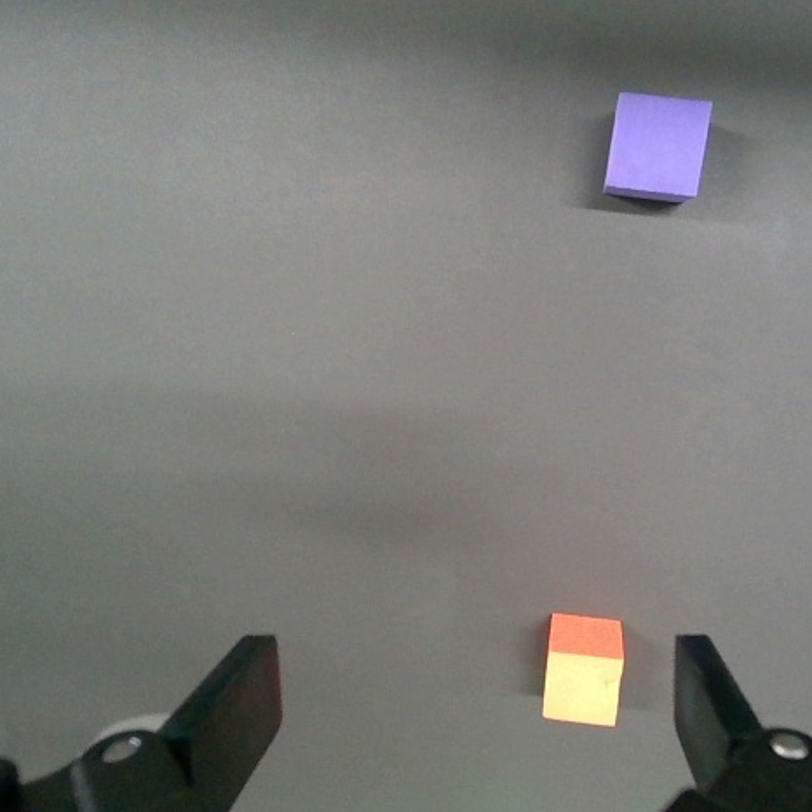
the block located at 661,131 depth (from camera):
44.5 centimeters
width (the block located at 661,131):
6.0 centimeters
